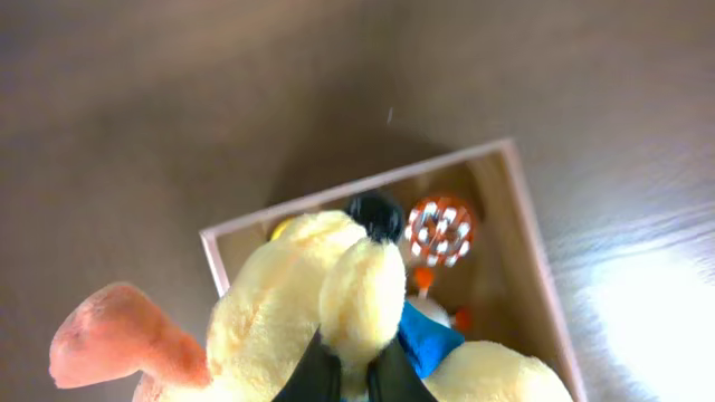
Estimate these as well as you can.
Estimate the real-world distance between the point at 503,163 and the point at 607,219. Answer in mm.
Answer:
96 millimeters
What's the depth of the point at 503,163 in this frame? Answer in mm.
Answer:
295 millimeters
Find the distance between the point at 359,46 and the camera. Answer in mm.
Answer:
297 millimeters
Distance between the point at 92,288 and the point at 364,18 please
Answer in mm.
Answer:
339 millimeters
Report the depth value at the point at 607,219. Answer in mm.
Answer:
293 millimeters
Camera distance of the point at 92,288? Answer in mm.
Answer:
327 millimeters
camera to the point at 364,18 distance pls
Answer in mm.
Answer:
296 millimeters
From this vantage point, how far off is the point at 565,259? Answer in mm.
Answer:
297 millimeters
